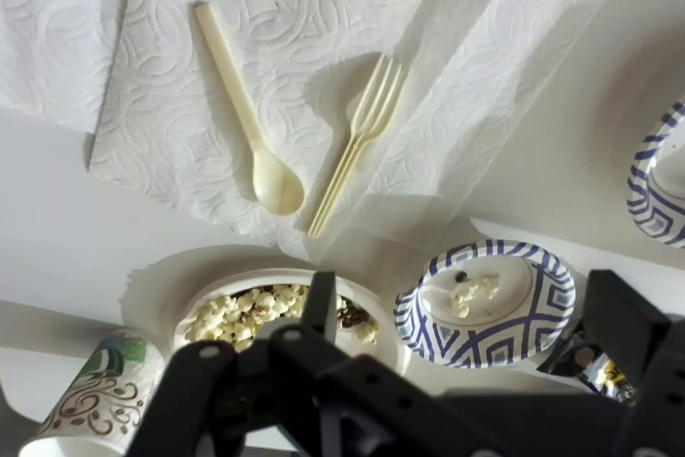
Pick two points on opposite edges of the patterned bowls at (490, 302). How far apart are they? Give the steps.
Physical size ≈ 14.6 cm
Endpoints: (394, 320), (575, 288)
Size in pixels = sqrt((575 - 394)^2 + (320 - 288)^2) = 184 px
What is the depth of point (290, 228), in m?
0.37
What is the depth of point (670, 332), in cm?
11.6
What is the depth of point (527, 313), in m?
0.42
